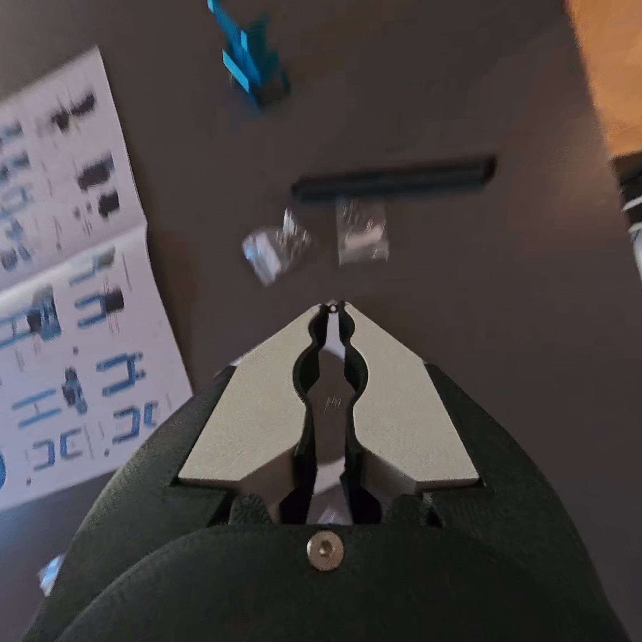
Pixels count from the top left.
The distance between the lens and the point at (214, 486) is 6 centimetres.
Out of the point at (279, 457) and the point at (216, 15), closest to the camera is the point at (279, 457).
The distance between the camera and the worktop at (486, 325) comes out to 23 centimetres.
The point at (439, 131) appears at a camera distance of 26 centimetres.
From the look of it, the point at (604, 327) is 21 centimetres from the camera.
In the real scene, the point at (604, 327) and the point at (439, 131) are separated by 20 centimetres, point to point.
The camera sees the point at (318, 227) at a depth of 27 centimetres.
